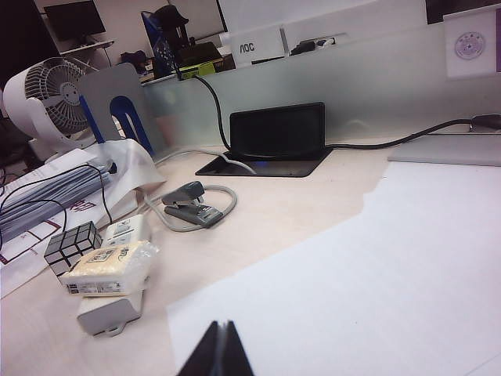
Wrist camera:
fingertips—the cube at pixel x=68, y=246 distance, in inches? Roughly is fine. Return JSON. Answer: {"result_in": 17}
